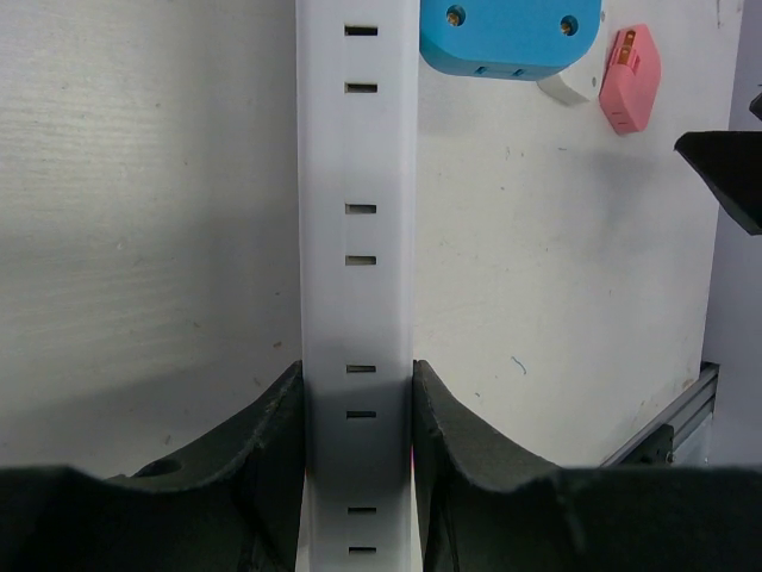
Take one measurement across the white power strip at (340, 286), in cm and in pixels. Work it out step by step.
Physical size: about 2.8 cm
Opposite edges: (301, 286), (411, 286)
Size in the image = 411 - 301 = 110 px
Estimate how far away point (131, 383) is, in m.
0.15
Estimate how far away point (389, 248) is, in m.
0.12
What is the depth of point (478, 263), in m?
0.26
